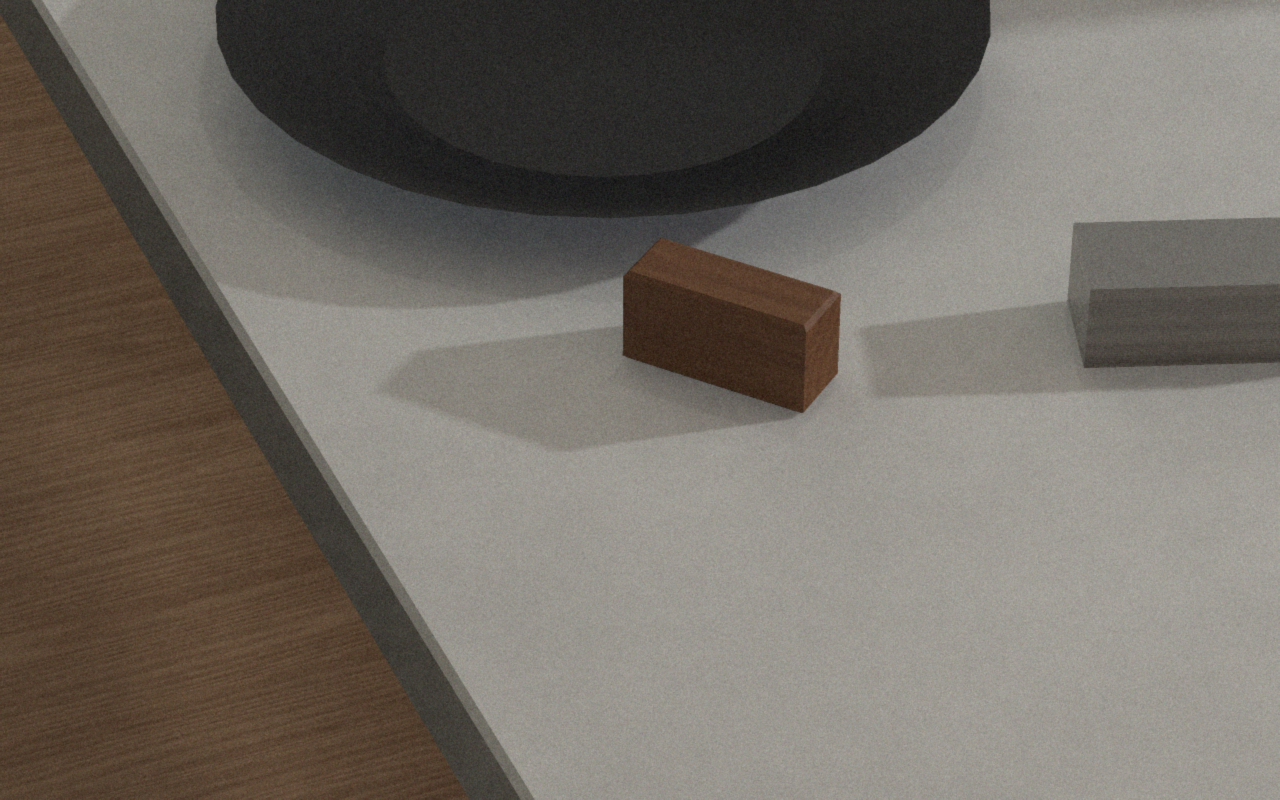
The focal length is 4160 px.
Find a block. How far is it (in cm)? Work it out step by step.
Pixel: (731, 324)
Endpoints: (623, 292), (837, 357)
Apparent size = sqrt((837 - 623)**2 + (357 - 292)**2) = 224 px
True size ~ 5.5 cm
Depth = focal length * true size / apparent size = 4160 * 5.5 / 224 = 102.1 cm
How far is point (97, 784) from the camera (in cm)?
208.3
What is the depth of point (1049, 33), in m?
1.17
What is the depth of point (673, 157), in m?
1.11
